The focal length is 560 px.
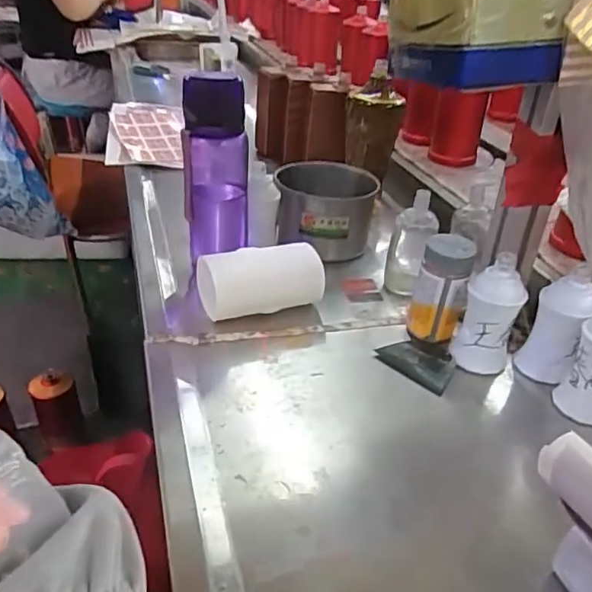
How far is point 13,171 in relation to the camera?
4.085ft

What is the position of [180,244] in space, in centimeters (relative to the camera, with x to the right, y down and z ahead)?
(-21.6, -9.4, 108.1)

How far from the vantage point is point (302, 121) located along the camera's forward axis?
1.05 m

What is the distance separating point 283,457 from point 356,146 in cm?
61.5

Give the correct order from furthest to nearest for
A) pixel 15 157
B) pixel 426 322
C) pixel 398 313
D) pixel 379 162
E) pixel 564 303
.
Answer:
pixel 15 157 → pixel 379 162 → pixel 398 313 → pixel 426 322 → pixel 564 303

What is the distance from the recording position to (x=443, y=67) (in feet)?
1.52

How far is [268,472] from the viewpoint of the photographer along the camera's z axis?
436mm

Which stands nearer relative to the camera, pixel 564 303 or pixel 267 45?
pixel 564 303

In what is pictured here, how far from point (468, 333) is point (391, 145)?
1.516 ft

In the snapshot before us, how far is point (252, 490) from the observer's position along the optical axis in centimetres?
42.6

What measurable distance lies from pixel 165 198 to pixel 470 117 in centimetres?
57.0

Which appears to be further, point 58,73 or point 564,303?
point 58,73

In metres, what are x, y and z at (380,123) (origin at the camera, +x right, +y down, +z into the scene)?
(0.137, -0.275, 0.949)

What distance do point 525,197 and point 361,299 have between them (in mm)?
214

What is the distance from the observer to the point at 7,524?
0.25m

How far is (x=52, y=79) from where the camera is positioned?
7.476ft

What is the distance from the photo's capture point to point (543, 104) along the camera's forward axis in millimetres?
537

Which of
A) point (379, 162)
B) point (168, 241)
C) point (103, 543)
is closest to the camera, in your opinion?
point (103, 543)

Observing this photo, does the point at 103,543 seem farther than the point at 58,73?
No

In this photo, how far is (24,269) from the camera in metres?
2.04

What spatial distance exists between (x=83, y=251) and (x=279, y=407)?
1.74m

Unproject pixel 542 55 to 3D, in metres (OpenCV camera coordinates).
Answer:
(0.186, -0.180, 0.449)

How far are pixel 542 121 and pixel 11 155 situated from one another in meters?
1.10
